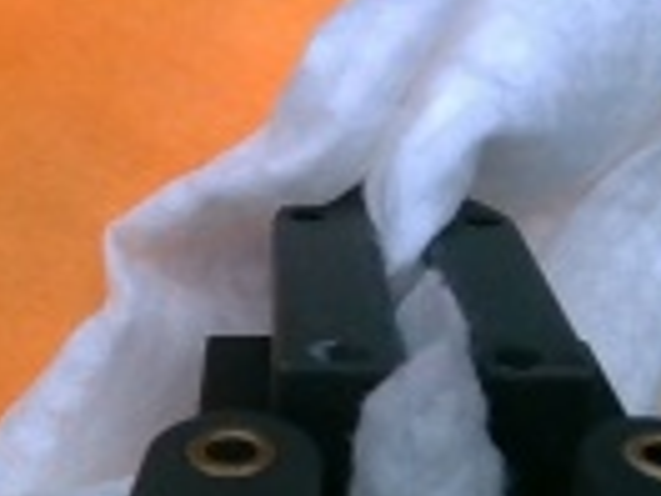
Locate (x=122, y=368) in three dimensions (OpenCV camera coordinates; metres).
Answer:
(-0.019, 0.011, 0.100)

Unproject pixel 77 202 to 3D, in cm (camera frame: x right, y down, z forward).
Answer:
(-2.5, -0.5, 10.8)

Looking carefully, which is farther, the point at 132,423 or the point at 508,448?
the point at 132,423

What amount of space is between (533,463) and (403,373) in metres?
0.011

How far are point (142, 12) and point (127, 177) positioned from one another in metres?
0.022

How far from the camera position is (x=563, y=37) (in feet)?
0.342

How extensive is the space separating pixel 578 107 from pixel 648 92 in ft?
0.039

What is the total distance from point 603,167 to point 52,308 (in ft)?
0.188

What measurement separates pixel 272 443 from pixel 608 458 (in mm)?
21

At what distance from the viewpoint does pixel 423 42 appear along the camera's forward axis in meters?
0.104

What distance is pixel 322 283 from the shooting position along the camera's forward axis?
87mm

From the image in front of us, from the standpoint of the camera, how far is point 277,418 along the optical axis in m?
0.077

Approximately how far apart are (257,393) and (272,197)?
0.070ft

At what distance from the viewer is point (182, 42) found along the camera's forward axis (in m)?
0.113

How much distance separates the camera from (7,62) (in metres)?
0.123

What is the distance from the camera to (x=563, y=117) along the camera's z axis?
0.343 feet

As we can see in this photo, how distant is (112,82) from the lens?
0.398ft

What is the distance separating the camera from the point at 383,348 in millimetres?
79

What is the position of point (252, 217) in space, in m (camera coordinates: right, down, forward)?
(-0.007, -0.003, 0.102)

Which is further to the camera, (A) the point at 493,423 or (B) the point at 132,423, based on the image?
(B) the point at 132,423
